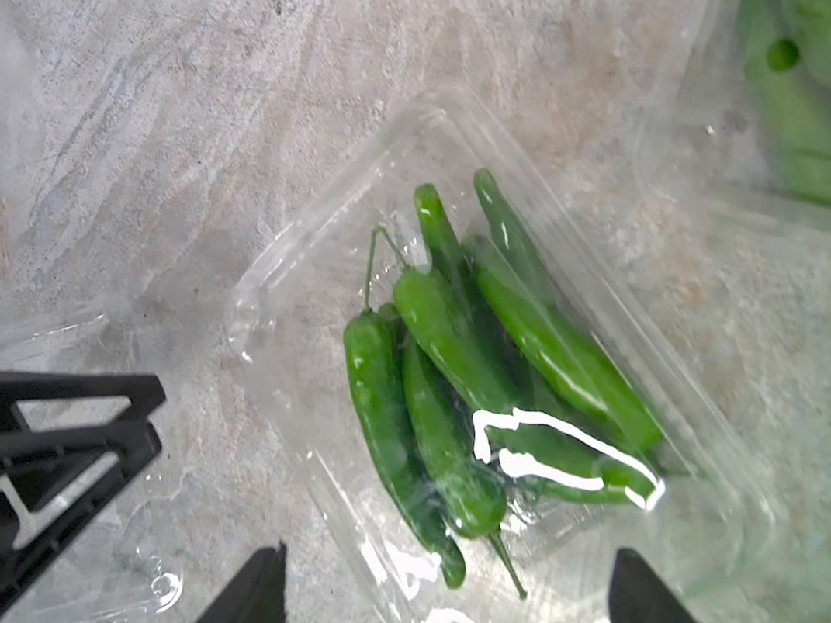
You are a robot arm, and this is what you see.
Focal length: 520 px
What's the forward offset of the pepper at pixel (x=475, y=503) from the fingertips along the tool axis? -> 78 mm
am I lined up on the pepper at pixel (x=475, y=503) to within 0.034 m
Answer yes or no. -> No
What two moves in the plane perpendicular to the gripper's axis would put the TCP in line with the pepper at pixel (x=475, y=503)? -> Right by 3 mm / down by 70 mm
